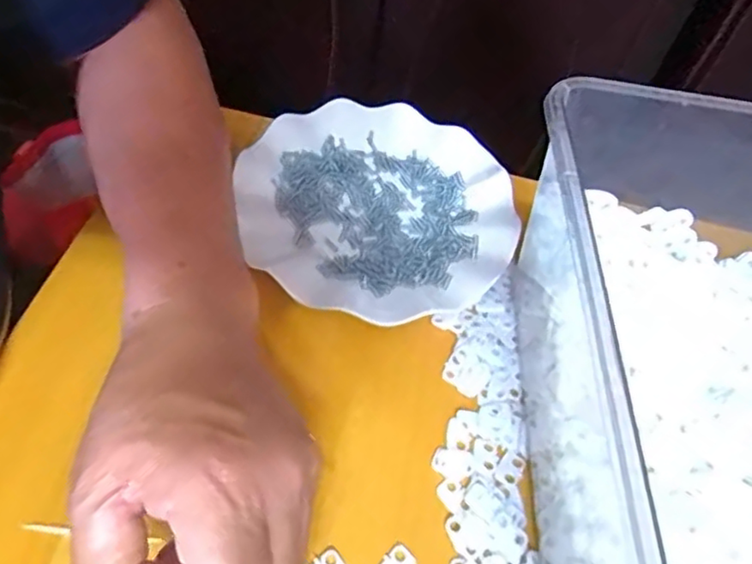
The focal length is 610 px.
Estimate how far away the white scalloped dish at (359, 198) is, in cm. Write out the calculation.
Edges: (237, 218), (521, 220)
True size ≈ 19.0 cm
Size in the image = √((521 - 237)² + (220 - 218)²) = 284 px
Depth = focal length · true size / size in the image = 610 · 19.0 / 284 = 40.8 cm
